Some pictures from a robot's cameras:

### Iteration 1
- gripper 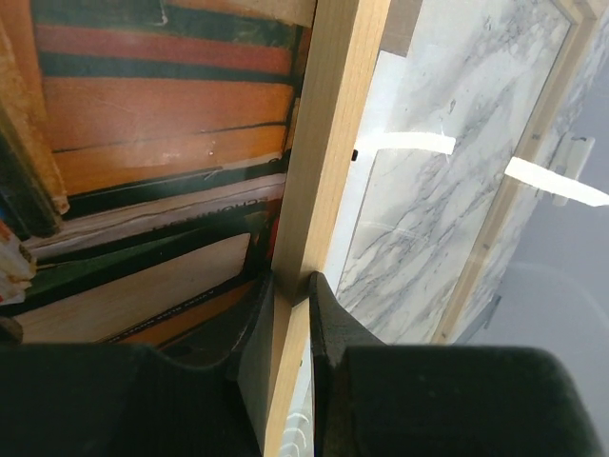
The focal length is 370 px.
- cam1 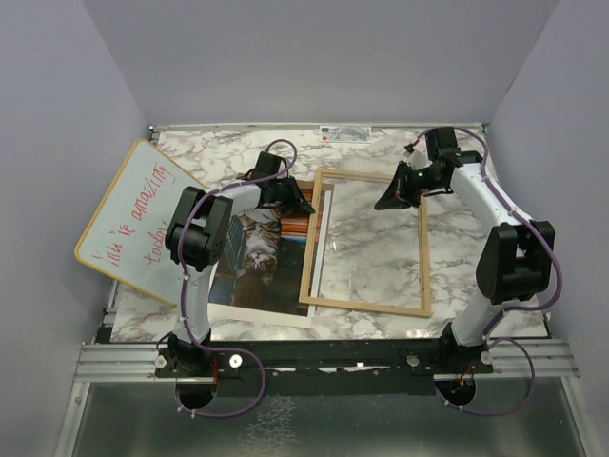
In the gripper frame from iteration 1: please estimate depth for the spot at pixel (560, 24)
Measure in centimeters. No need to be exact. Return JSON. {"result_cm": 29}

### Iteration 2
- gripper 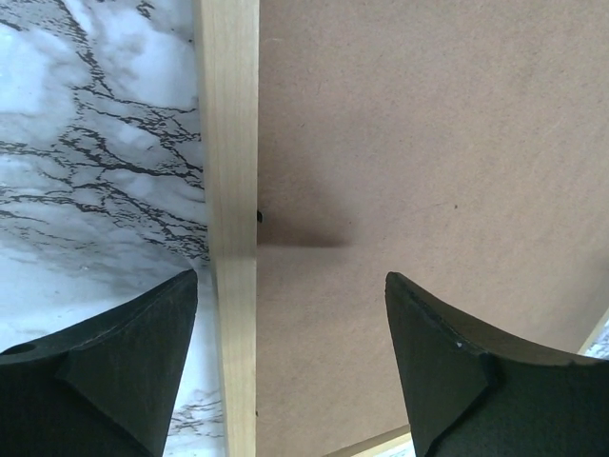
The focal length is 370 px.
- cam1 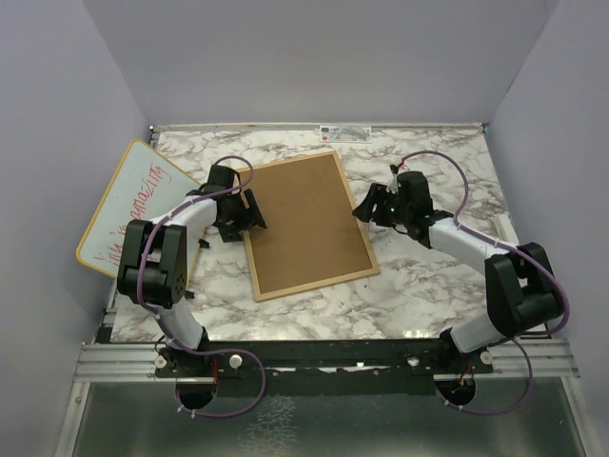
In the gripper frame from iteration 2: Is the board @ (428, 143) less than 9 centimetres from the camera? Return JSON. {"result": false}
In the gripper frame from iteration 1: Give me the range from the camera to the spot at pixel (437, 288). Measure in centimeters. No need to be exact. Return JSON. {"result_cm": 38}
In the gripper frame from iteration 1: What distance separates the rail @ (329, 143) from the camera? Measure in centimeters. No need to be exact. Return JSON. {"result_cm": 12}
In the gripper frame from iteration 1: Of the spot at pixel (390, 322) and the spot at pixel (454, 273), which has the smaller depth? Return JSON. {"result": "spot at pixel (390, 322)"}
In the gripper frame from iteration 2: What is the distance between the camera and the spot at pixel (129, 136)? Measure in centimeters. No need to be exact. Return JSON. {"result_cm": 12}
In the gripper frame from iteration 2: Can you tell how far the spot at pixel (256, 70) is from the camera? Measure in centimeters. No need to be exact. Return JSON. {"result_cm": 11}
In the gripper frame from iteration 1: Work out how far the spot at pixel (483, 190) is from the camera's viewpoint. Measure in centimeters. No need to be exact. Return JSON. {"result_cm": 34}
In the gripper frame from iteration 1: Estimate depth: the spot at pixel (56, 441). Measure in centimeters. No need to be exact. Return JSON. {"result_cm": 3}
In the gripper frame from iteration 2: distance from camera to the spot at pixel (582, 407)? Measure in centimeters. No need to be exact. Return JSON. {"result_cm": 5}
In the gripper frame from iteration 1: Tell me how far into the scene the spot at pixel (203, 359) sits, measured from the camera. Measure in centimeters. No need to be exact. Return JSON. {"result_cm": 7}
